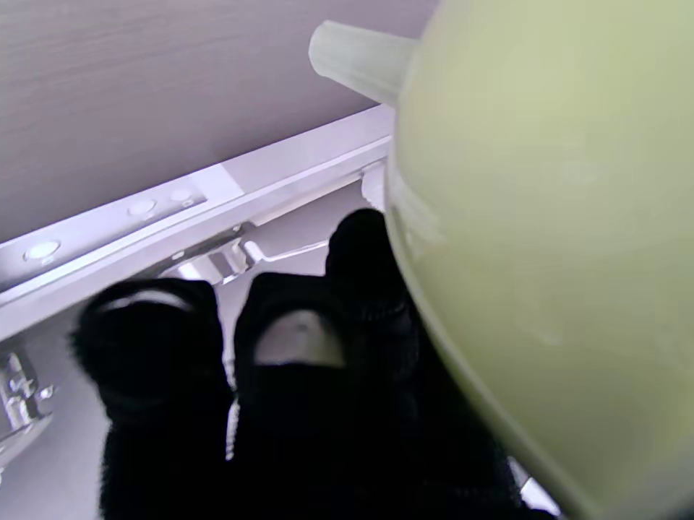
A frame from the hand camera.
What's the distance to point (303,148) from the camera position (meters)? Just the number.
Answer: 0.538
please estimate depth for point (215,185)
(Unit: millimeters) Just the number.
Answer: 478
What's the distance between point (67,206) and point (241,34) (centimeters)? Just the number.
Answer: 24.6
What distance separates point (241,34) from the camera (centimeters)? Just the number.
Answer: 33.3
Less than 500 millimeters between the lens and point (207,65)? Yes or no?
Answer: Yes
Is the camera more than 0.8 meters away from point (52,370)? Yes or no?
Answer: No
